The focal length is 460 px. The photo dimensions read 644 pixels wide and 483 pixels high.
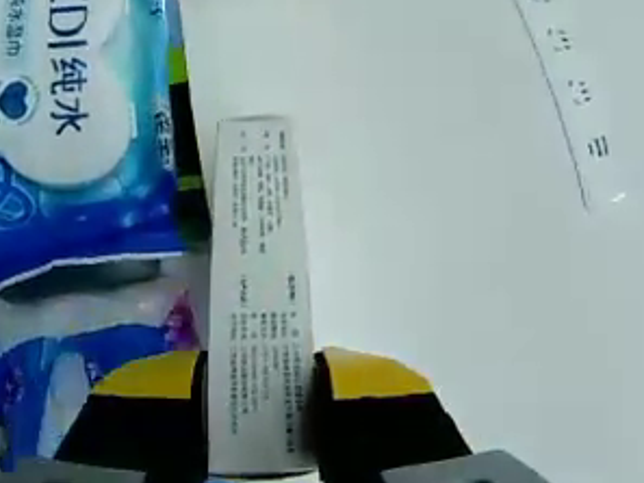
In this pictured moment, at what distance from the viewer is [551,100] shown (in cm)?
27.6

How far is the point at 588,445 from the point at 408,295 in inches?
7.80

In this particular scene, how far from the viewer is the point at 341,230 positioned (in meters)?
0.222

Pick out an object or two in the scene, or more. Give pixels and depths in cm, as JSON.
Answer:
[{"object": "clamped white carton", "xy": [261, 293], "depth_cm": 11.8}]

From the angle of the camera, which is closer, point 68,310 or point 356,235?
point 68,310

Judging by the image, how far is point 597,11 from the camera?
1.019 ft

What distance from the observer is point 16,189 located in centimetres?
14.5

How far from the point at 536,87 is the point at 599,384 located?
0.211 m

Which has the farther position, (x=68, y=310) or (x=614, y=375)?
(x=614, y=375)

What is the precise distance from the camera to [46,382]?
0.130 meters

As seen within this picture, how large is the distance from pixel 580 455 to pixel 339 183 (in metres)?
0.261

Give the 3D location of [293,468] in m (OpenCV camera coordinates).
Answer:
(-0.005, 0.053, 0.096)

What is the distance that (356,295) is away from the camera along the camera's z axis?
0.222 meters

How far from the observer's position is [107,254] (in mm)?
149

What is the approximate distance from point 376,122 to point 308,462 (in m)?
0.180

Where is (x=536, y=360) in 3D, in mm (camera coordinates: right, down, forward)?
(131, 77, 253)

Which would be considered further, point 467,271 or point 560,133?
point 560,133

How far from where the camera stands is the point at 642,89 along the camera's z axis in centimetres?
31.7
